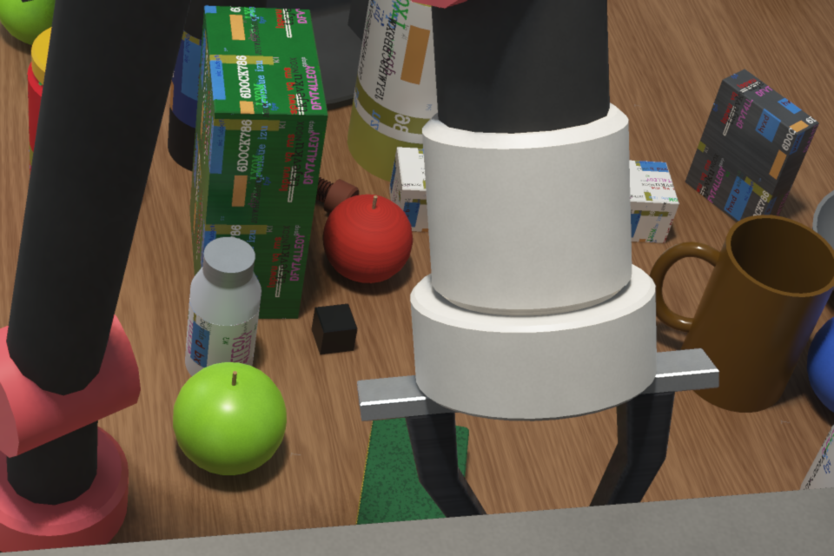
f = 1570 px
depth at the block at 334,328:
0.99 m.
the box at 750,148 depth:
1.12 m.
the mug at 751,311 depth (from camera):
0.96 m.
camera range to pixel 279,440:
0.91 m.
depth at pixel 24,69:
1.16 m.
d_depth(pixel 249,268, pixel 551,96):
0.49 m.
